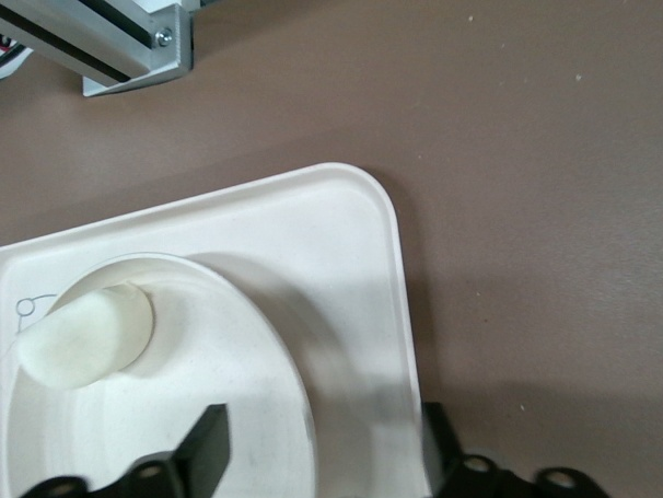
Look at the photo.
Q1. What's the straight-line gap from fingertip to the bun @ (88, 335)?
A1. 137 millimetres

